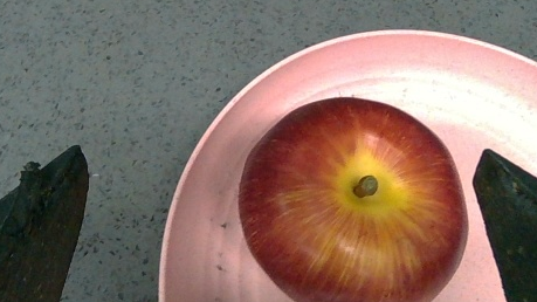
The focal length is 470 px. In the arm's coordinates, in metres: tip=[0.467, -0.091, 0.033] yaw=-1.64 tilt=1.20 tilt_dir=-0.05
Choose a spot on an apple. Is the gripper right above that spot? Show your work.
Apple: at (353, 211)
Going straight down, the gripper lands at: (269, 253)
Offset right in the image ≈ 0.025 m
Offset up in the image ≈ 0.009 m
Image right, in the arm's axes = (cos(yaw), sin(yaw)) = (cos(-1.64), sin(-1.64)) = (-0.069, -0.998)
Image up, in the arm's axes = (-sin(yaw), cos(yaw)) = (0.998, -0.069)
Move = offset right · image right + offset up · image up = 0.025 · (-0.069, -0.998) + 0.009 · (0.998, -0.069) = (0.007, -0.026) m
Target = tip + move = (0.467, -0.091) + (0.007, -0.026) = (0.474, -0.117) m
Length of the move = √(0.007² + (-0.026)²) = 0.027 m
Lined up (within 0.02 m)? 0.027 ≥ 0.02, so no
